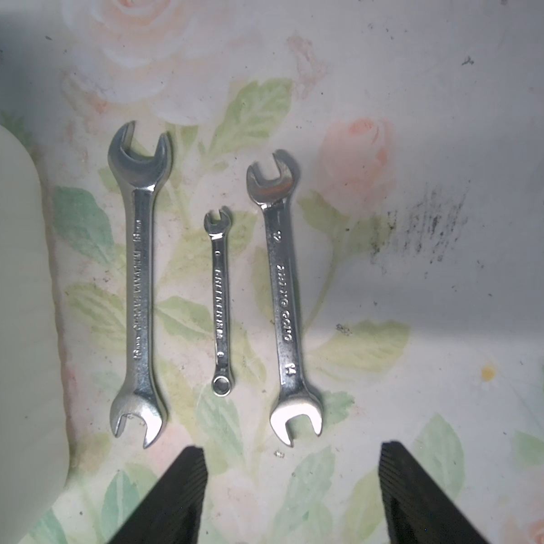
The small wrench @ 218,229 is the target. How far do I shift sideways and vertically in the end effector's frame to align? Shift 38 millimeters left and 34 millimeters up.
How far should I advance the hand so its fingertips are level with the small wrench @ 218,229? 105 millimeters or so.
